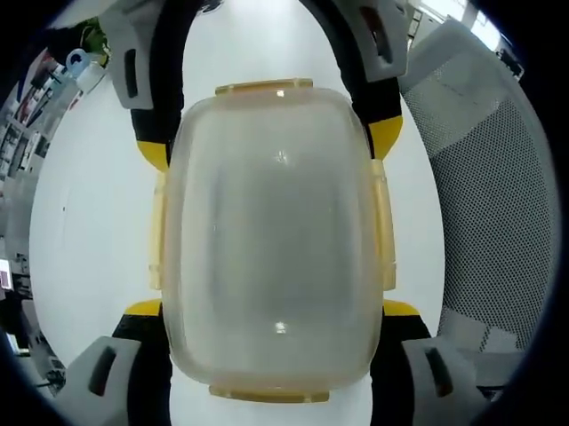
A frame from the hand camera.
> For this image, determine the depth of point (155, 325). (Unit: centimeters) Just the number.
6.0
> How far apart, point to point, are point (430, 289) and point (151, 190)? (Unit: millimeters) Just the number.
308
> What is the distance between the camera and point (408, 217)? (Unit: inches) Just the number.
5.8
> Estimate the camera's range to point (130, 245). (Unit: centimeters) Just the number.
15.7
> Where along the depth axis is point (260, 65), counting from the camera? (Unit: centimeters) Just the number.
19.9
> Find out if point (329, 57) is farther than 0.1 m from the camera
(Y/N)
Y.
